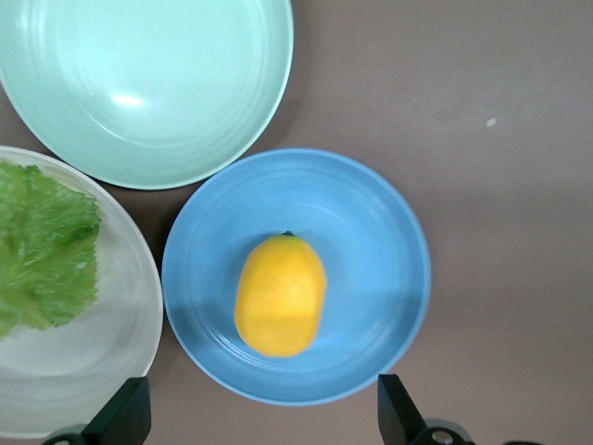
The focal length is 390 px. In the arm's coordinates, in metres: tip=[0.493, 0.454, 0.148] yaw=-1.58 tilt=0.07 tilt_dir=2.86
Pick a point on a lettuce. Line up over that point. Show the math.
Lettuce: at (32, 227)
Where the gripper would land: (274, 308)
Gap right in the picture ≈ -0.163 m
Gap up in the picture ≈ 0.052 m
Picture right, in the arm's axes = (cos(yaw), sin(yaw)) = (cos(-1.58), sin(-1.58)) = (-0.009, -1.000)
Picture up, in the arm's axes = (-sin(yaw), cos(yaw)) = (1.000, -0.009)
Move = gap right × picture right + gap up × picture up = -0.163 × (-0.009, -1.000) + 0.052 × (1.000, -0.009) = (0.053, 0.163) m
Goal = tip + move = (0.493, 0.454) + (0.053, 0.163) = (0.546, 0.617) m
Length of the move = √(0.053² + 0.163²) = 0.171 m
Lined up before the move (within 0.02 m)? 0.171 ≥ 0.02, so no
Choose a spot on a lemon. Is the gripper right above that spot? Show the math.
Lemon: at (283, 279)
Where the gripper would land: (274, 308)
Gap right in the picture ≈ 0.007 m
Gap up in the picture ≈ 0.019 m
Picture right, in the arm's axes = (cos(yaw), sin(yaw)) = (cos(-1.58), sin(-1.58)) = (-0.009, -1.000)
Picture up, in the arm's axes = (-sin(yaw), cos(yaw)) = (1.000, -0.009)
Move = gap right × picture right + gap up × picture up = 0.007 × (-0.009, -1.000) + 0.019 × (1.000, -0.009) = (0.019, -0.007) m
Goal = tip + move = (0.493, 0.454) + (0.019, -0.007) = (0.512, 0.447) m
Length of the move = √(0.019² + (-0.007)²) = 0.02025 m
Lined up (within 0.02 m)? 0.02025 ≥ 0.02, so no
